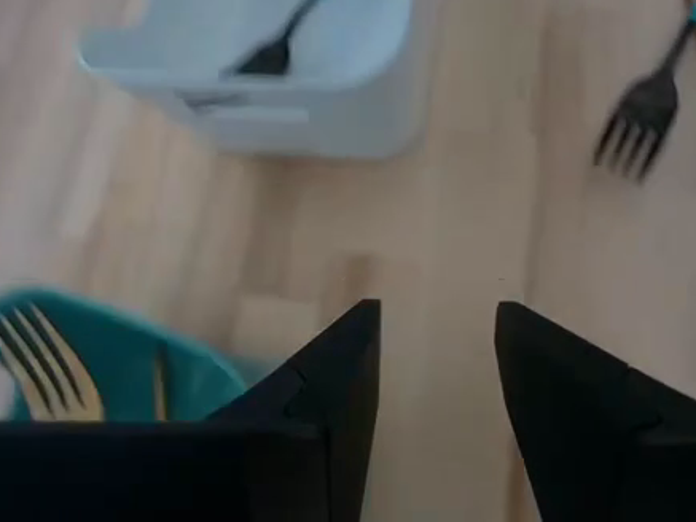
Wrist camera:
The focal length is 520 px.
If the image were spun a whole turn in its own plane, would the gold fork at x=48, y=370 lie to the left or right of the dark fork at x=642, y=116?

Left

If a cursor that belongs on the gold fork at x=48, y=370 sat on the dark fork at x=642, y=116 instead, which way would it be off, left or right?

Right

With y measured upward from the image's bottom edge, is the y of the gold fork at x=48, y=370 less than the y of the dark fork at x=642, y=116?

Yes

